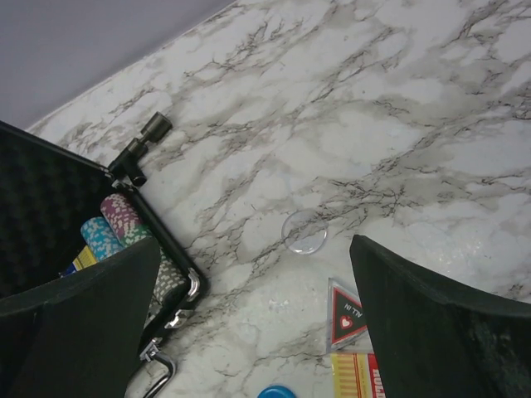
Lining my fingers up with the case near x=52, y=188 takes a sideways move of 0.269 m to the left.
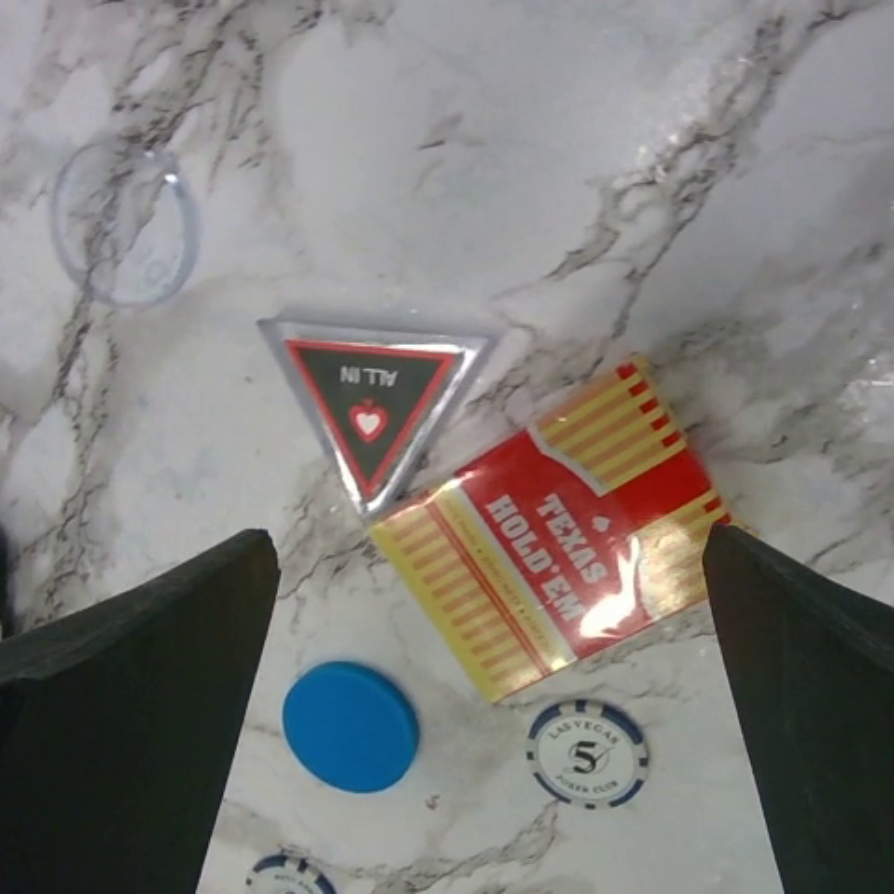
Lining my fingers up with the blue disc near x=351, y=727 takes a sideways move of 0.053 m to the left.
